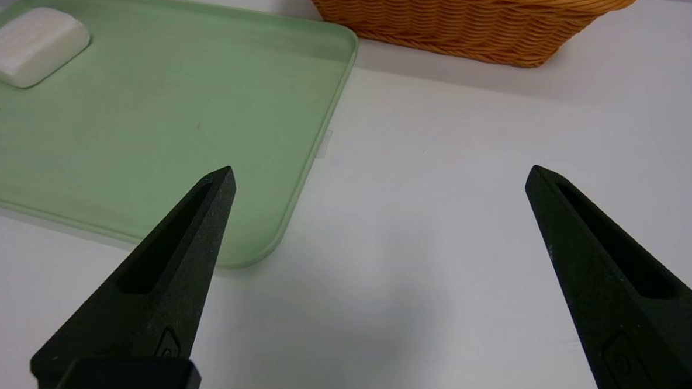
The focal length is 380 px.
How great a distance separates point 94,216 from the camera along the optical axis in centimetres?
27.2

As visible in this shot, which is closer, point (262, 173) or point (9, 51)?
point (262, 173)

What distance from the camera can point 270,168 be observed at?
294 millimetres

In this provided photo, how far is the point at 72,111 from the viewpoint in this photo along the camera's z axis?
1.082 ft

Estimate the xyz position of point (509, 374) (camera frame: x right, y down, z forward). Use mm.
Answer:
(93, 103, 214)

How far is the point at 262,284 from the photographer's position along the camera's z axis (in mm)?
245

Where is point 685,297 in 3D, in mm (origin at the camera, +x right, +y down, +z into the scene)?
(65, 20, 72)

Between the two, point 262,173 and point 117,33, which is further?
point 117,33

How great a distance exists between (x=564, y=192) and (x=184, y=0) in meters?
0.435

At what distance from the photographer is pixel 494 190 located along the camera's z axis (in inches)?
11.16

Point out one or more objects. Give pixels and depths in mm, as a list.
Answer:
- white soap bar [27,44]: 338 mm
- green tray [145,128]: 319 mm

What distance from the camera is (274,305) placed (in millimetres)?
238

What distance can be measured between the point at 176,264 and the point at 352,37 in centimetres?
33.5

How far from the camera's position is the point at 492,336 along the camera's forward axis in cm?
22.6

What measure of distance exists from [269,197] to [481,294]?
160 millimetres

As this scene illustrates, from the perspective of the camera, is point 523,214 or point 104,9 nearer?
point 523,214

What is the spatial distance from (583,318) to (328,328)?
0.544 feet

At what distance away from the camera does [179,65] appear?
0.362 metres
